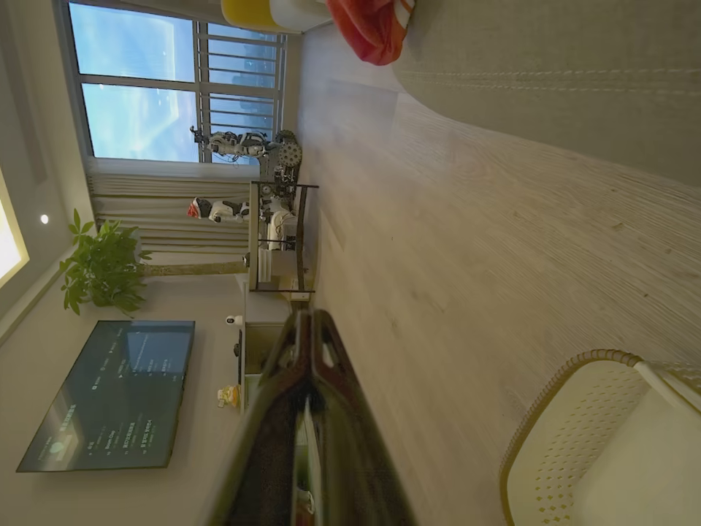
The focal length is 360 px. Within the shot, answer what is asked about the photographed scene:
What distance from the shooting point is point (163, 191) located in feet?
11.60

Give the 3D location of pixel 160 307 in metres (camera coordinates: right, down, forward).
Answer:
(-1.651, 0.391, 3.015)

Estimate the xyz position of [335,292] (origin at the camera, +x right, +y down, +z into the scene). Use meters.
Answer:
(-0.085, 0.170, 2.048)

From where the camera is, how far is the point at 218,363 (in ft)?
8.35

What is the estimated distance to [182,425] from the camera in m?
2.15

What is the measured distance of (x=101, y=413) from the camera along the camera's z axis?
213.8cm

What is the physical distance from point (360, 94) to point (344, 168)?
36.4cm

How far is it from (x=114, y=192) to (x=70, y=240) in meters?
0.76

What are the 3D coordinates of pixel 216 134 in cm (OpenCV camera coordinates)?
(-121.9, -116.7, 322.2)

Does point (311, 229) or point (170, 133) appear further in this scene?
point (170, 133)

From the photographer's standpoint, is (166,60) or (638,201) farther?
(166,60)

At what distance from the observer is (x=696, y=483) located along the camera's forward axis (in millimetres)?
388

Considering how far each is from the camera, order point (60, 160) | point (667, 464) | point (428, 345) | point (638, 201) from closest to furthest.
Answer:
point (667, 464) → point (638, 201) → point (428, 345) → point (60, 160)

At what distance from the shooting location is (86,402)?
2.20 meters

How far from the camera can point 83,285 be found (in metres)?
3.11

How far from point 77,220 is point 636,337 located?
4.50 meters

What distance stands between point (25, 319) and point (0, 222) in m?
0.85

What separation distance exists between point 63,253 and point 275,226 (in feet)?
7.75

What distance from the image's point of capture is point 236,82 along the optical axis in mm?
3516

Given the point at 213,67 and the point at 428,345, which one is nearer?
the point at 428,345

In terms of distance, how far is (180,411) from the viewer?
2.22 metres

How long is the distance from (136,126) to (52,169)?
0.92 meters

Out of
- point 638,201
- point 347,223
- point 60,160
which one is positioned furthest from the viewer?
point 60,160
